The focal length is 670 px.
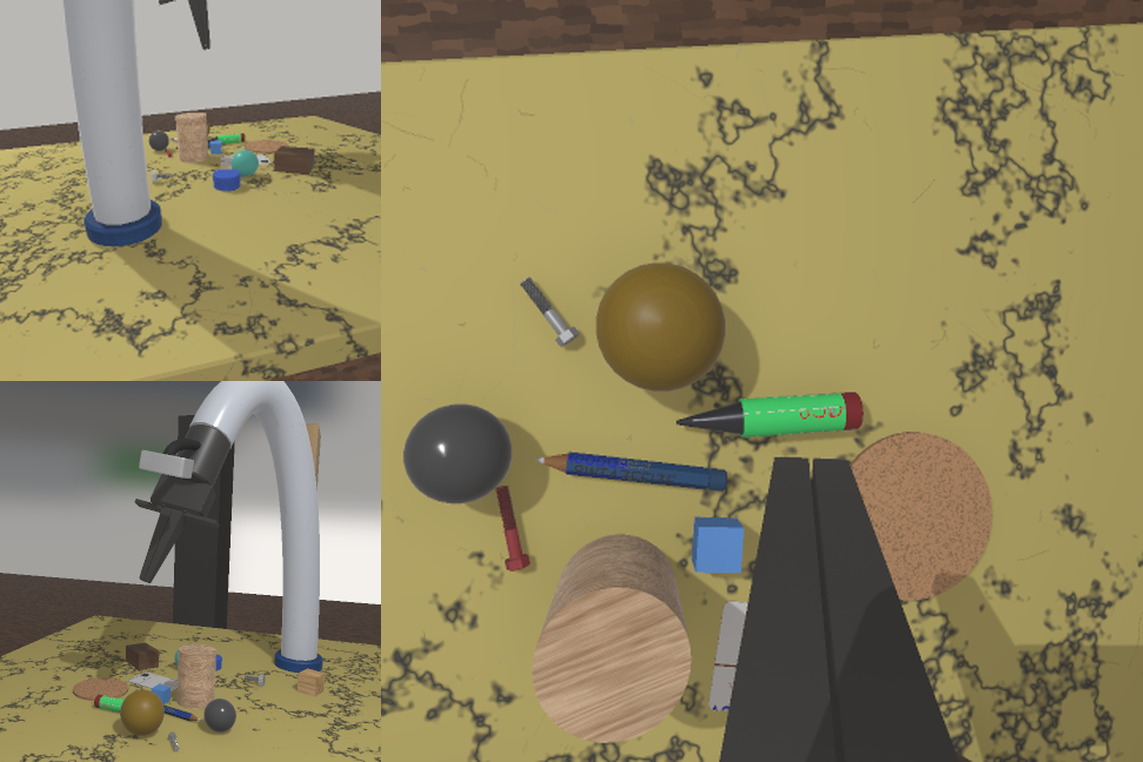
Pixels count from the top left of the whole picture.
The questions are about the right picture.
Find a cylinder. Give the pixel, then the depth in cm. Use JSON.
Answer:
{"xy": [613, 642], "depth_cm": 24.2}

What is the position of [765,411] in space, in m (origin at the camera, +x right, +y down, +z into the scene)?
(0.002, 0.014, 0.317)

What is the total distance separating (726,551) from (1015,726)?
194 millimetres

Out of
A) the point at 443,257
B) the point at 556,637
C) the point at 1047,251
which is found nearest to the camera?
the point at 556,637

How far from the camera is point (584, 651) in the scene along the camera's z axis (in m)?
0.240

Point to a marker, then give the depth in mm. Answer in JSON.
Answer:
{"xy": [783, 415], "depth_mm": 318}

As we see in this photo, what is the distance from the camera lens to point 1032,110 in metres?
0.361

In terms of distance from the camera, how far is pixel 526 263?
312 mm

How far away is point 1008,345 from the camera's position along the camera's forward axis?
1.181ft

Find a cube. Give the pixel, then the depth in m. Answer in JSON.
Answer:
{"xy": [718, 544], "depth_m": 0.310}

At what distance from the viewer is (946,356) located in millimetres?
353

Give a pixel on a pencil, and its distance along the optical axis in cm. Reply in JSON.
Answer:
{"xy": [638, 471], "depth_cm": 31.4}

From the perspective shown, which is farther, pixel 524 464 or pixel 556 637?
pixel 524 464

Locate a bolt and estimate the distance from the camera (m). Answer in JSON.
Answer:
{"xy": [550, 313], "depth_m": 0.308}

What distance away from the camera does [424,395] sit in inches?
12.00

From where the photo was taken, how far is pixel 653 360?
0.896 feet

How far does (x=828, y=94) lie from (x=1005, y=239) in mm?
120

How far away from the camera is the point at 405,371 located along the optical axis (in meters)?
0.303

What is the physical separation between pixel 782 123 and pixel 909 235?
0.086 meters

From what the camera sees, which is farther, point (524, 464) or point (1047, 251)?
point (1047, 251)

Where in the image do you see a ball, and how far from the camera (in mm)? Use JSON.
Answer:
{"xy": [660, 325], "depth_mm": 269}

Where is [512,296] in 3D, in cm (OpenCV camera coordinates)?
(-11.6, -4.0, 31.2)
